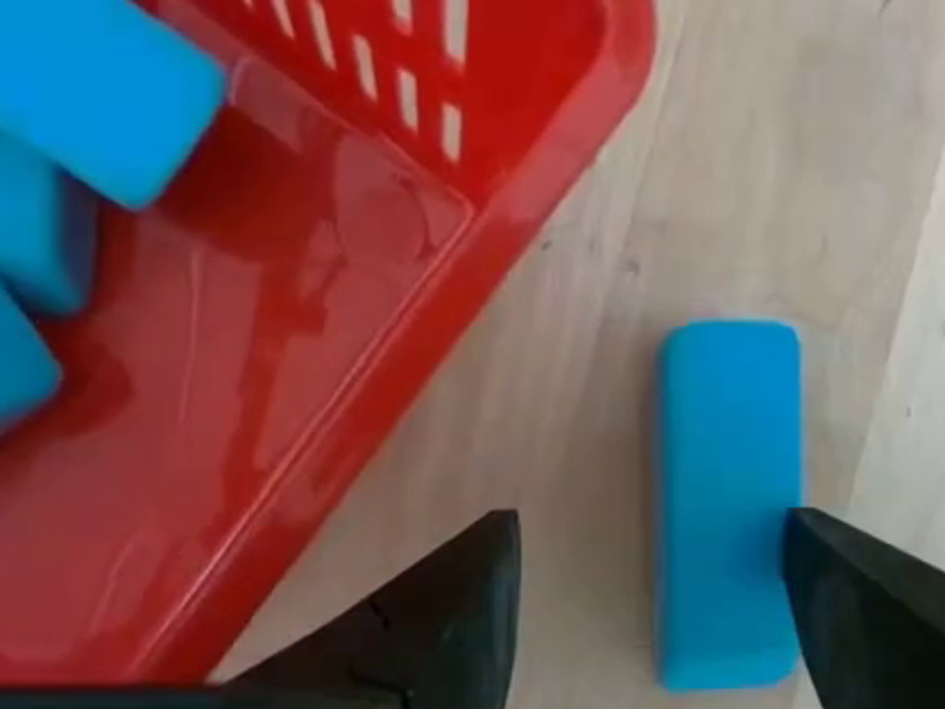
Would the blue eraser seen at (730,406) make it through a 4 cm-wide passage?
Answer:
Yes.
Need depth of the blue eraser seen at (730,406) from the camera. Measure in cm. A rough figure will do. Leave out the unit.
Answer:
11
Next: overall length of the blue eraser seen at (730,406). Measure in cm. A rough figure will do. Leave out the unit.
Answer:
5
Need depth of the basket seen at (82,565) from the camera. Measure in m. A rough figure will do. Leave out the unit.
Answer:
0.11
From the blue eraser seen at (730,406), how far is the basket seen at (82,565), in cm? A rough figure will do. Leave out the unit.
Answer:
10
